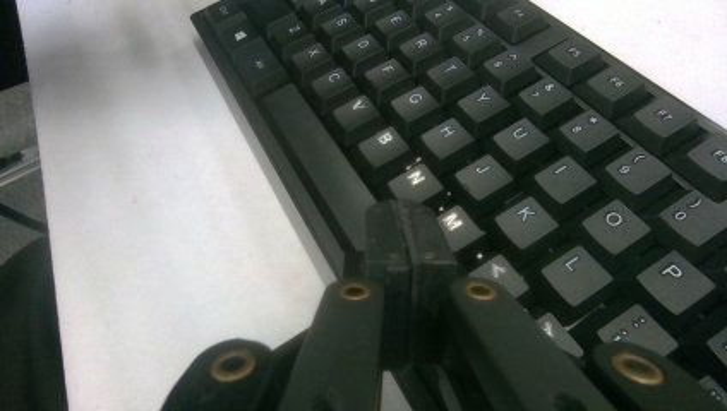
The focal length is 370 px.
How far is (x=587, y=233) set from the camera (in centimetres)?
10.4

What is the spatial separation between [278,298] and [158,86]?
5.12 inches

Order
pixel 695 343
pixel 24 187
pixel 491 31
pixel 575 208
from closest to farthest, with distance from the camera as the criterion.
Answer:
pixel 695 343 < pixel 575 208 < pixel 491 31 < pixel 24 187

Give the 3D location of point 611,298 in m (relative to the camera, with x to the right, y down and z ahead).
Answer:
(0.065, 0.024, 0.097)

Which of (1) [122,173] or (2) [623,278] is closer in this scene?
(2) [623,278]

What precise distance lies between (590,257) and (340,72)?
10.7 centimetres

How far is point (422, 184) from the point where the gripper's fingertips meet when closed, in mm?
18

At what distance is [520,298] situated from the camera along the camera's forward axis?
9.8cm

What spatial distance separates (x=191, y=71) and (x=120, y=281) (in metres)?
0.109

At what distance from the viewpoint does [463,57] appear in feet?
0.473

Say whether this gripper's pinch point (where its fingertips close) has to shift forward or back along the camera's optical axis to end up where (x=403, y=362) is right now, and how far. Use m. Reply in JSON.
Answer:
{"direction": "back", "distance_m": 0.034}

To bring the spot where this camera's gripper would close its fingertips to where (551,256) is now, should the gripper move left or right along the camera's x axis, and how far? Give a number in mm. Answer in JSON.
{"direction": "right", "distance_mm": 44}

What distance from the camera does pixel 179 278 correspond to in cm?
13.3

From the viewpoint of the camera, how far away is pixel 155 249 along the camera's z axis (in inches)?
5.53

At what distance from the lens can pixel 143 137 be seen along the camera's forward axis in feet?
0.553

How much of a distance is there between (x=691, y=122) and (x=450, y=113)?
0.074 meters

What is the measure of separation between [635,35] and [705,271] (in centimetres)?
12.4

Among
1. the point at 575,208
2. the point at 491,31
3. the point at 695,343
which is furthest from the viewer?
the point at 491,31

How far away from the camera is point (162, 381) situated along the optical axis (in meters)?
0.117

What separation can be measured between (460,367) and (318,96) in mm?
111

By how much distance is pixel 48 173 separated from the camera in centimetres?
16.4

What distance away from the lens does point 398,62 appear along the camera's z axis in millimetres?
151

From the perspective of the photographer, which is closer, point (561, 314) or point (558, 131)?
point (561, 314)

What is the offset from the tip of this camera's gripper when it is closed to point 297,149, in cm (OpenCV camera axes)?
(-3.2, -2.6, 2.1)

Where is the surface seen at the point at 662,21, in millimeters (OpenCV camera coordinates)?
(139, -86, 172)

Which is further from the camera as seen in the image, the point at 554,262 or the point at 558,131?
the point at 558,131

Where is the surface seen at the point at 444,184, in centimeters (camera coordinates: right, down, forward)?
(2.7, -0.7, 12.1)
